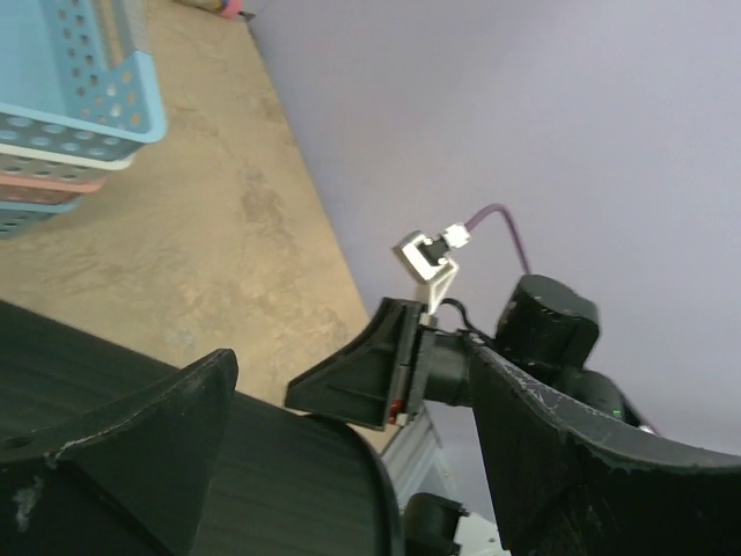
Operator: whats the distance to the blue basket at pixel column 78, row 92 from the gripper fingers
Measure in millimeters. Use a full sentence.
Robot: From the fingertips, the distance to the blue basket at pixel column 78, row 92 comes to 291 mm.
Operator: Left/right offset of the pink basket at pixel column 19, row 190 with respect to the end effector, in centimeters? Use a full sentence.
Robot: Seen from the wrist camera, the pink basket at pixel column 19, row 190 is offset from the fingertips by 21.4 cm to the left.
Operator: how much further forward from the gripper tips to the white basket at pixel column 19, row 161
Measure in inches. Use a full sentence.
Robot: Depth-wise, along the approach, the white basket at pixel column 19, row 161 lies in front of the fingers by 5.4 in.
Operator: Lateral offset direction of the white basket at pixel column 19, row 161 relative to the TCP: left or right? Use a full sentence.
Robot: From the hand's current position, the white basket at pixel column 19, row 161 is to the left.
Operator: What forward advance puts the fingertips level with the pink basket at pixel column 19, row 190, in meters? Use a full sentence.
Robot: Measured along the approach axis, the fingertips are short of the pink basket at pixel column 19, row 190 by 0.149 m.
